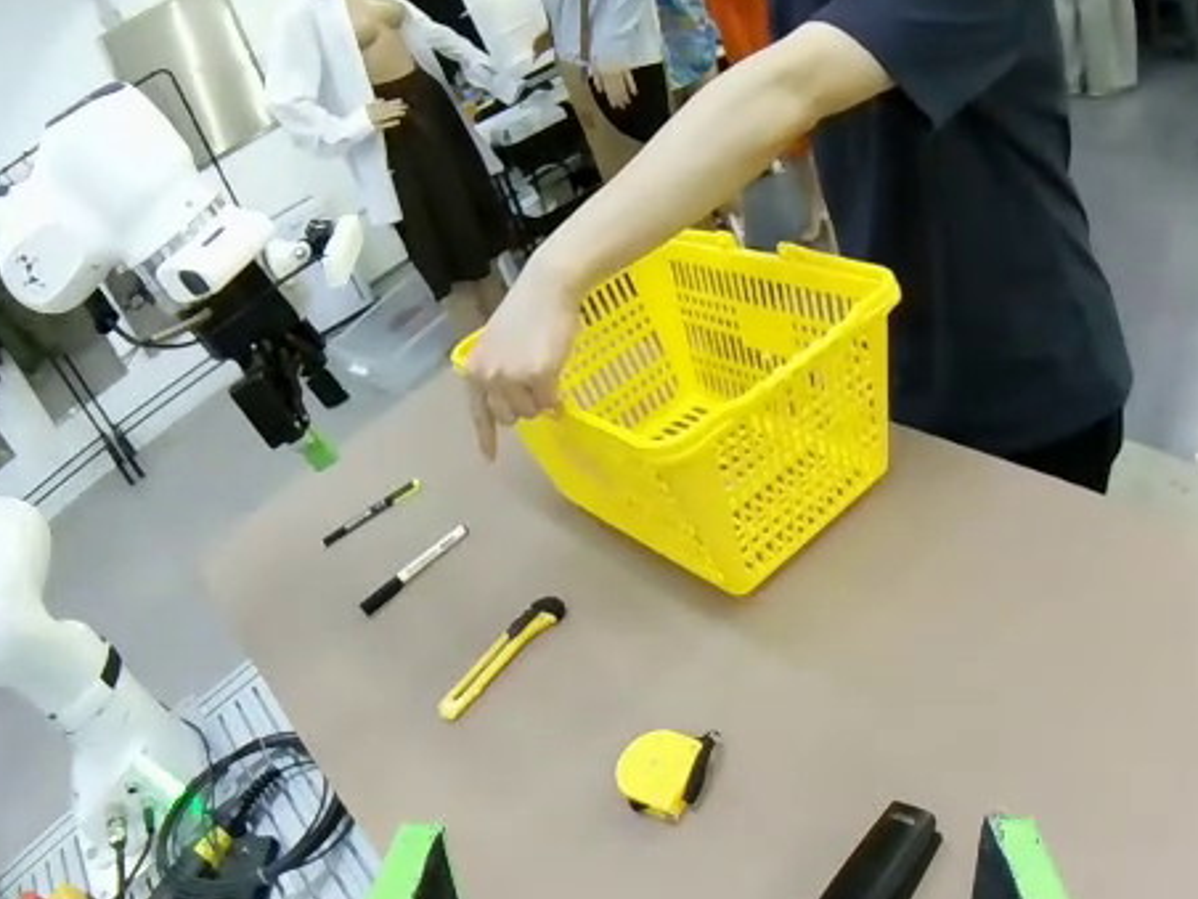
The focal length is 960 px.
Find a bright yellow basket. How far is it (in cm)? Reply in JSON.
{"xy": [722, 425], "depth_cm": 63.9}
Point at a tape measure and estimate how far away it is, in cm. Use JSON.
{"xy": [663, 767], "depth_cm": 64.8}
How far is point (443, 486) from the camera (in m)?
1.062
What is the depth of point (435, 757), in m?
0.751
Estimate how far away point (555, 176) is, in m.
3.224
